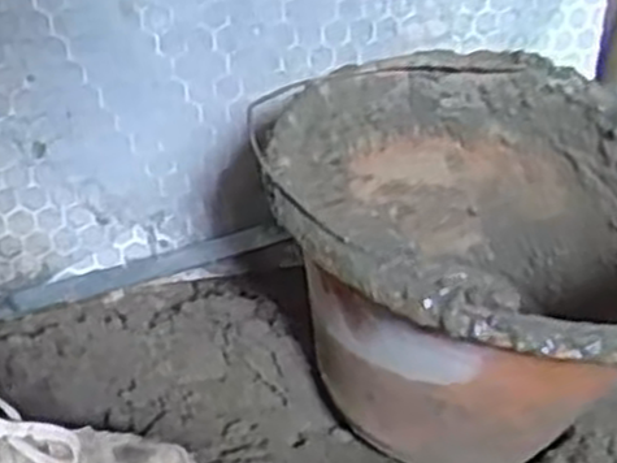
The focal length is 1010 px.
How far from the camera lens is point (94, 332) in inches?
25.53

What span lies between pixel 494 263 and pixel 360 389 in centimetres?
15.3

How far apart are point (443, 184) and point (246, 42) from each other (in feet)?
0.538

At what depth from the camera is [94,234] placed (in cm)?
70.8

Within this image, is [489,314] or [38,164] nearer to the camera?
[489,314]

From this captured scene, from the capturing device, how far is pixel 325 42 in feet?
2.308

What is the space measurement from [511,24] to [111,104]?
294 mm

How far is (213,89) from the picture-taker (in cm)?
69.3

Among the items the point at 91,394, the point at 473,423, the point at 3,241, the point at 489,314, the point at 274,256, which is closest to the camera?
the point at 489,314

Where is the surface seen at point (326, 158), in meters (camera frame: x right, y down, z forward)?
(0.011, -0.044, 0.606)

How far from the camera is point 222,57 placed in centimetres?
68.6

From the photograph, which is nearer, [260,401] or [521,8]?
[260,401]

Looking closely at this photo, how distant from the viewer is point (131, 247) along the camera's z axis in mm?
721

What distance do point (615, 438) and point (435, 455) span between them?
122 mm

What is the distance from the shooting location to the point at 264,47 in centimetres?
68.9

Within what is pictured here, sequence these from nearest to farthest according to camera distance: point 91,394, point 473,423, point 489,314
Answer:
point 489,314 < point 473,423 < point 91,394

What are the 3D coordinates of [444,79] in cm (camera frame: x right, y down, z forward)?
(8.4, -9.4, 62.9)

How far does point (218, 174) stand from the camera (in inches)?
28.10

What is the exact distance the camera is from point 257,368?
661mm

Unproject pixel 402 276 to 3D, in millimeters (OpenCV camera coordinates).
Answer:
(44, 21, 475)

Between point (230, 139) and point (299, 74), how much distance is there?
2.61 inches
